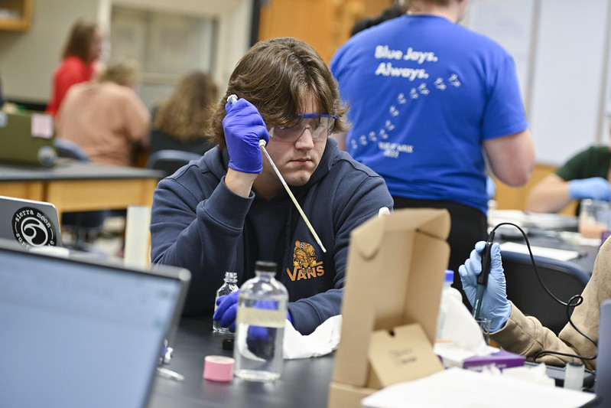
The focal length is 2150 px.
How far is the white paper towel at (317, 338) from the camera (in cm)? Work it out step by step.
Endpoints: (283, 341), (340, 334)
Physical size ≈ 8.2 cm
Apparent size = √((340 − 283)² + (341 − 334)²) = 57 px
Distance = focal length × physical size / apparent size = 2150 × 8.2 / 57 = 309.3 cm
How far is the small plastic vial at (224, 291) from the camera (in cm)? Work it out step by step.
Endpoints: (230, 271), (218, 334)
Physical size ≈ 9.3 cm
Apparent size = √((230 − 218)² + (334 − 271)²) = 64 px
Distance = focal length × physical size / apparent size = 2150 × 9.3 / 64 = 312.4 cm
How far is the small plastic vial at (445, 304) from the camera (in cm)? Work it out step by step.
Endpoints: (449, 269), (438, 340)
Physical size ≈ 9.6 cm
Apparent size = √((449 − 438)² + (340 − 269)²) = 72 px
Distance = focal length × physical size / apparent size = 2150 × 9.6 / 72 = 286.7 cm
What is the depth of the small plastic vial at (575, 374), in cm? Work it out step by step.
Endpoints: (574, 361), (574, 390)
Physical size ≈ 3.9 cm
Apparent size = 390 − 361 = 29 px
Distance = focal length × physical size / apparent size = 2150 × 3.9 / 29 = 289.1 cm
